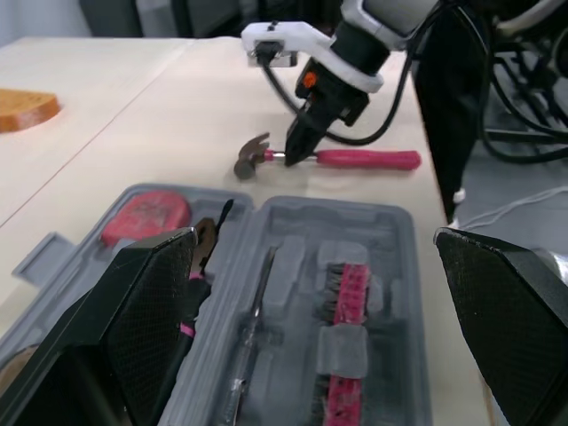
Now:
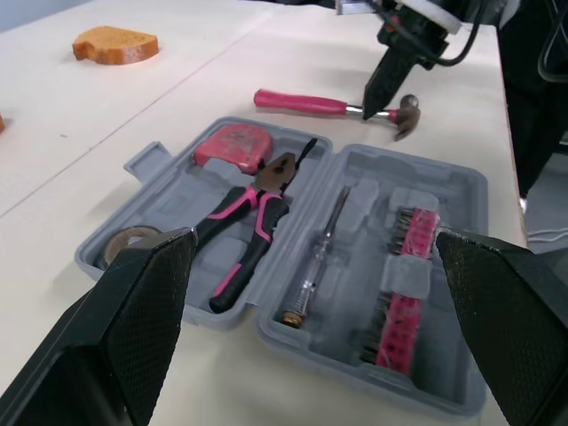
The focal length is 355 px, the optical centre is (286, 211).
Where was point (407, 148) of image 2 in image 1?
[331, 193]
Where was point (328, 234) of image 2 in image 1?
[256, 313]
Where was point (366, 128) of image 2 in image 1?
[288, 175]
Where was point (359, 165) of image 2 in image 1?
[285, 217]
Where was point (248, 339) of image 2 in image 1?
out of view
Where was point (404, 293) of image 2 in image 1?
[342, 373]
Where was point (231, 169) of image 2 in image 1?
hidden
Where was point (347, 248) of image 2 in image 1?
[279, 324]
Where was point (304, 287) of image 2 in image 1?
[234, 388]
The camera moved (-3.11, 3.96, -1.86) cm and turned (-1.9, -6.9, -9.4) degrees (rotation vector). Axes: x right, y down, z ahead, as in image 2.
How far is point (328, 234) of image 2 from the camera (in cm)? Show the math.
Match in image 1: (256, 313)
Lens distortion: small
With the camera's turn undone = (256, 313) rotated by (1.9, 6.9, 9.4) degrees = (284, 297)
Disparity in y = 297 − 234 = 63 px
Pixels from centre = 297 − 211 = 86 px
Depth = (focal length × move down − pixels from centre × move ahead) ÷ disparity = (355 × 3.96 − 86 × (-1.86)) ÷ 63 = (1405.8 − (-159.96)) ÷ 63 = 1565.76 ÷ 63 = 24.9 cm
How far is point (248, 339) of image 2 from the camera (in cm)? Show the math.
Match in image 1: out of view, so can't triangulate
Estimated depth ≈ 20.2 cm
